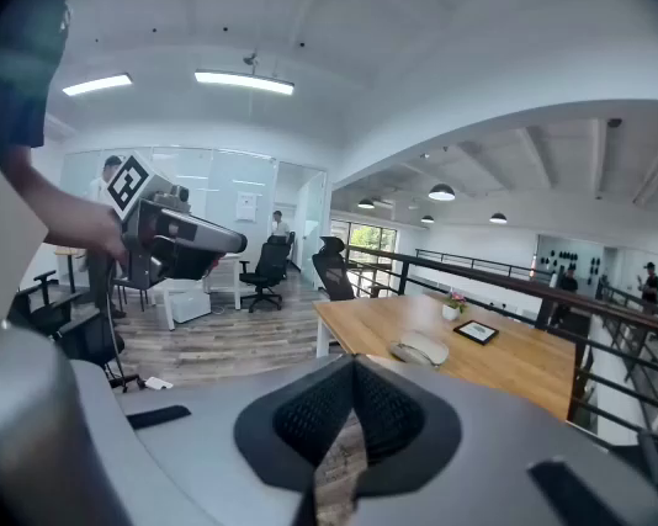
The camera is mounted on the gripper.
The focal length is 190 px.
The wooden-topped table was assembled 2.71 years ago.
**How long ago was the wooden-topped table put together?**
2.71 years ago

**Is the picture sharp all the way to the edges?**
No, it looks soft and blurry, especially toward the edges.

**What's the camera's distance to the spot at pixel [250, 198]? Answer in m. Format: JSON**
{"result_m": 3.00}

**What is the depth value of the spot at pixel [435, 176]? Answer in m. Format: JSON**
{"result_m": 4.37}

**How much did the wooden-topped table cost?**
I can't tell the table's price from a photo.

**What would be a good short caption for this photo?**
Gripper's view of a bright upstairs office

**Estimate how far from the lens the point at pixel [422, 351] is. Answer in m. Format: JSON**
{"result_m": 0.51}

